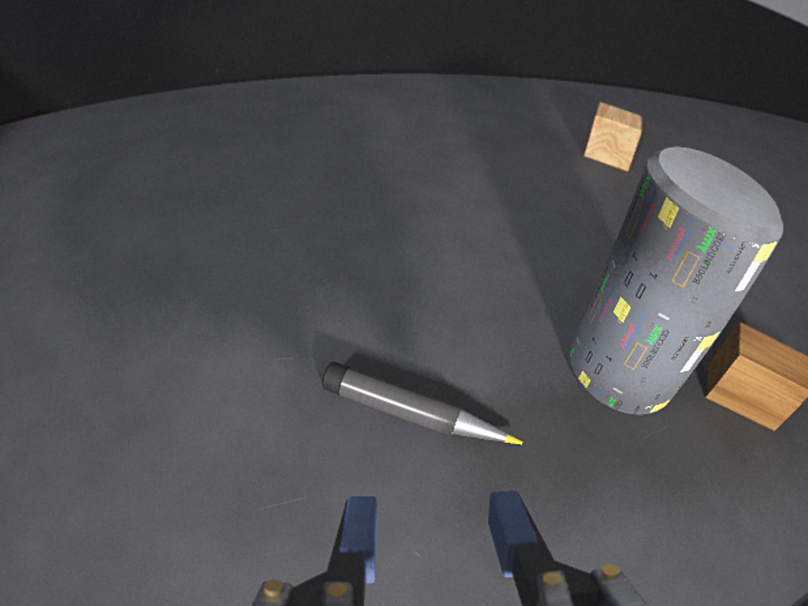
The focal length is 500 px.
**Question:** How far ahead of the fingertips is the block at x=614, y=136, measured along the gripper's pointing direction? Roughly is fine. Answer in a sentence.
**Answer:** In the gripper's forward direction, the gap from the tips to the block at x=614, y=136 measures 29 centimeters.

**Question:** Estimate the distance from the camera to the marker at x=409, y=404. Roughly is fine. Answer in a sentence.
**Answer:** As far as I can tell, the marker at x=409, y=404 is 22 centimeters from the camera.

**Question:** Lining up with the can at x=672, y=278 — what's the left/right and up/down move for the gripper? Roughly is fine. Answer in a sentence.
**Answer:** The end effector points straight at the can at x=672, y=278 after shifting 10 centimeters to the right and 7 centimeters up.

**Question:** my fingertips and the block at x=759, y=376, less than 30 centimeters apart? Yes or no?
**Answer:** Yes.

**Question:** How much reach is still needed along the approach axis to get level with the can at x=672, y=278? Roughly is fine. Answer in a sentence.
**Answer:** Moving straight along its axis, the tool tip reaches the level of the can at x=672, y=278 after 4 centimeters.

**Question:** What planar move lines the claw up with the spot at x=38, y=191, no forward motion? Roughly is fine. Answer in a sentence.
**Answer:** Pointing the fingers straight at the spot at x=38, y=191 calls for a shift of 33 centimeters to the left and 13 centimeters up.

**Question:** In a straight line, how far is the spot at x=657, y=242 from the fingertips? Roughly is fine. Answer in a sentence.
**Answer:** The gap from the gripper tips to the spot at x=657, y=242 is around 13 centimeters.

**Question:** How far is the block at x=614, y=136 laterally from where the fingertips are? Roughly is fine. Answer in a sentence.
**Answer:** The side-to-side move that centers the gripper on the block at x=614, y=136 is 19 centimeters to the right.

